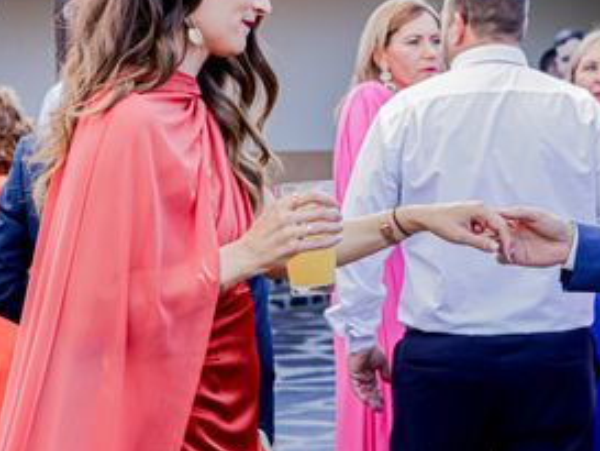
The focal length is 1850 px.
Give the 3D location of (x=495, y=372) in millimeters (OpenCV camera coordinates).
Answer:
(476, 359, 4499)

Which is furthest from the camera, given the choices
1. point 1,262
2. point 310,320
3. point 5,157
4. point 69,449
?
point 310,320

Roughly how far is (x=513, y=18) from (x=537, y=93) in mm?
230

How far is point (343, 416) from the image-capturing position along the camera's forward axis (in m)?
5.46

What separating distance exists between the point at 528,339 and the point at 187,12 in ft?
5.52

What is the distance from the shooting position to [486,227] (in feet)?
12.1

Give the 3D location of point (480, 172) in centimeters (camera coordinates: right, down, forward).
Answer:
(45, -13, 457)

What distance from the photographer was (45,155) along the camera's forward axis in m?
3.15

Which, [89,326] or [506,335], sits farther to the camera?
[506,335]

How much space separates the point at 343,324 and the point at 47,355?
6.59ft

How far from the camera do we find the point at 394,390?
183 inches

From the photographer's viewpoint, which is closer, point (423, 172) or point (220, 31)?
point (220, 31)

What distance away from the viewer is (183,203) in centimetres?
303

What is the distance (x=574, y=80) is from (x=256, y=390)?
2.73 m

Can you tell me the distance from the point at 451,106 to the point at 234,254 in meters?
1.67

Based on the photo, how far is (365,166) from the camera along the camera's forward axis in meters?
4.71

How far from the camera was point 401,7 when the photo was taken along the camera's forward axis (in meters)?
5.74

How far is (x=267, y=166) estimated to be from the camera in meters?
3.43

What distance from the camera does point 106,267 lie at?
2939 millimetres

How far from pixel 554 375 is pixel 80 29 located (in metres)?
1.81

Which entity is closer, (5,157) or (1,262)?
(1,262)

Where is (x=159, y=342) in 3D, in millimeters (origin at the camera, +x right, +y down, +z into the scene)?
(-222, 184, 2968)

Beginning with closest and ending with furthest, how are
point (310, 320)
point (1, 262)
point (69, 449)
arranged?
point (69, 449)
point (1, 262)
point (310, 320)
